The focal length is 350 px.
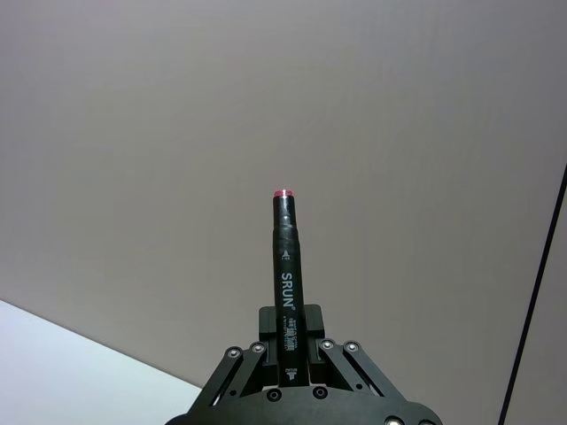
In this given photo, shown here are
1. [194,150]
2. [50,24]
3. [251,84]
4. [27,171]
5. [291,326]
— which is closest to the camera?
[291,326]

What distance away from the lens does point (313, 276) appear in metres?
0.374

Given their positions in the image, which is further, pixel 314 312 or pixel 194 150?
pixel 194 150

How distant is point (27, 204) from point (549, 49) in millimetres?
673

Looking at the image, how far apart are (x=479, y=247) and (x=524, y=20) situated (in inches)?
7.70

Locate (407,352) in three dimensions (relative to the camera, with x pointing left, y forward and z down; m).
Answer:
(-0.125, 0.343, 0.138)

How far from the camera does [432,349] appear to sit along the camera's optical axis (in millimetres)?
334

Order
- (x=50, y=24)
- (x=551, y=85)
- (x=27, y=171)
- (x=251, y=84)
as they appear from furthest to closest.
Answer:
(x=27, y=171) → (x=50, y=24) → (x=251, y=84) → (x=551, y=85)

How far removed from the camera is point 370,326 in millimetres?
355

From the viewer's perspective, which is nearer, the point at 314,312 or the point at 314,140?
the point at 314,312

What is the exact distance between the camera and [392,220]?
1.115 feet

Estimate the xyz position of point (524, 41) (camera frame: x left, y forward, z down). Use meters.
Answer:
(-0.204, 0.291, -0.145)

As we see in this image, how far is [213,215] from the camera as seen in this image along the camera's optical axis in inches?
16.31

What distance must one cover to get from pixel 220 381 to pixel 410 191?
0.265 meters

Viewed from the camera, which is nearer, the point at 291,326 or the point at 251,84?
the point at 291,326

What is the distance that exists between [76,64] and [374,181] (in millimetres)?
430

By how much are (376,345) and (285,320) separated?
241 mm

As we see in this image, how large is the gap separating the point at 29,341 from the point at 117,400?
0.554ft

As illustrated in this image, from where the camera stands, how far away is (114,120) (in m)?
0.457

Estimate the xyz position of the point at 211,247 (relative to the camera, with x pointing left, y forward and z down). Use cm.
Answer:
(8.4, 41.8, 4.2)

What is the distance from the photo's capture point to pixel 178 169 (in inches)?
16.84

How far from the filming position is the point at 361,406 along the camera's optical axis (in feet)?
0.333

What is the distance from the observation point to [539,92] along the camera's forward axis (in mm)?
290
